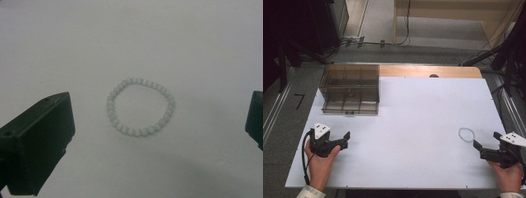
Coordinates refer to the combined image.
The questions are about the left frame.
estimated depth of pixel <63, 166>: 14.8 cm
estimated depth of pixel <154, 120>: 16.2 cm
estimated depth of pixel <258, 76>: 17.9 cm
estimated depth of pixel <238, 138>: 14.2 cm
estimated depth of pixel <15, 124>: 6.6 cm
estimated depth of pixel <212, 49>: 21.1 cm
